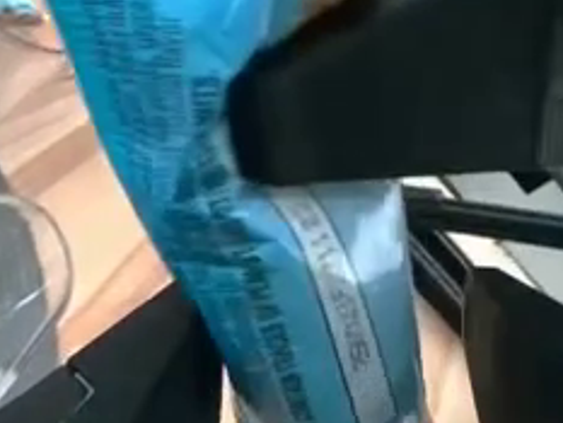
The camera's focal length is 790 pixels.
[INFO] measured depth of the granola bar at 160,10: 65 millimeters
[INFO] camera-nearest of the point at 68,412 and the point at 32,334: the point at 68,412
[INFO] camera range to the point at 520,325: 87 millimeters
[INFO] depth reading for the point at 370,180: 80 millimeters
